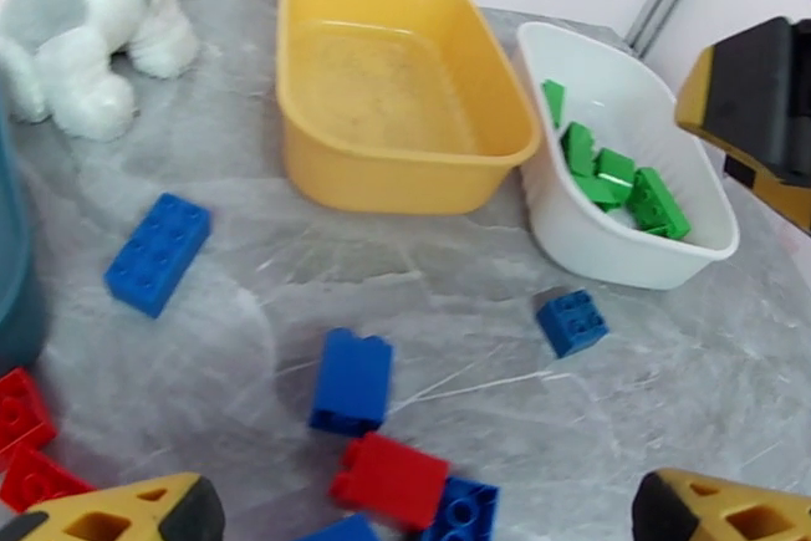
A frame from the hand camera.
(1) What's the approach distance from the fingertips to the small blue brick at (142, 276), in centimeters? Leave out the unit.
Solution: 13.7
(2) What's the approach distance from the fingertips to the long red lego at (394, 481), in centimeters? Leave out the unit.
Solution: 7.6
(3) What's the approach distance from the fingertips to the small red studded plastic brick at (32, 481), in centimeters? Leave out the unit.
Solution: 3.1
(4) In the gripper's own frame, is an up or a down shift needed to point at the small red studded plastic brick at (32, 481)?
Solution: down
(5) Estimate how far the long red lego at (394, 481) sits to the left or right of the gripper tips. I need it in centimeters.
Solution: left by 1.7
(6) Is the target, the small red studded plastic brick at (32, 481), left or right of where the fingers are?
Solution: left
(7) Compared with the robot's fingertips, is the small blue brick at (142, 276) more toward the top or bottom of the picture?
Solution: top
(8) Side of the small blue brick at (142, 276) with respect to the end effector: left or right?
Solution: left
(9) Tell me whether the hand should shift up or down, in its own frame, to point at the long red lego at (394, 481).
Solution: down
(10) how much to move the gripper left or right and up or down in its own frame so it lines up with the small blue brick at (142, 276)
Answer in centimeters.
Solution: left by 14.2 / down by 3.2
